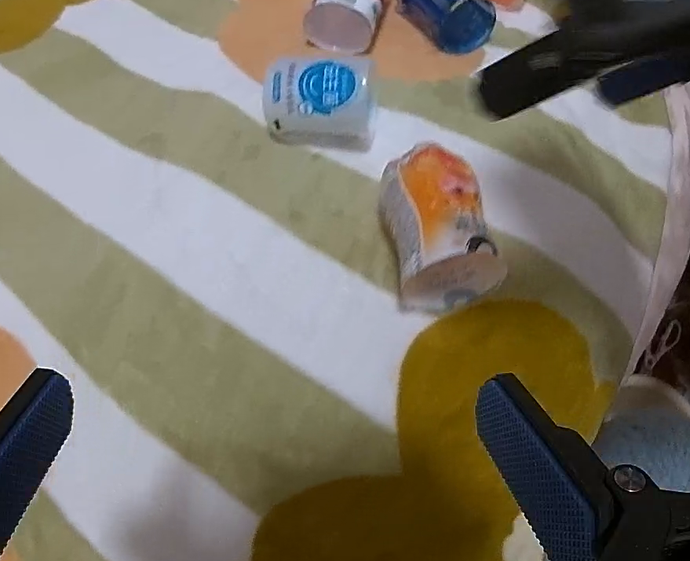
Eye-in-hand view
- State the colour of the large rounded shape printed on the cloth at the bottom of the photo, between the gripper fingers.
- Mustard yellow
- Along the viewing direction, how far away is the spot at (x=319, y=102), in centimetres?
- 30.7 centimeters
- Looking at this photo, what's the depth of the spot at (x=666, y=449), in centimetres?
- 30.6 centimeters
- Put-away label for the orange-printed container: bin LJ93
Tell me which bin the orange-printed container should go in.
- The orange-printed container should go in bin LJ93.
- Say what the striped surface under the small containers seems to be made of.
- Soft fabric
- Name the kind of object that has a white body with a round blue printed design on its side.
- A small plastic bottle or cup
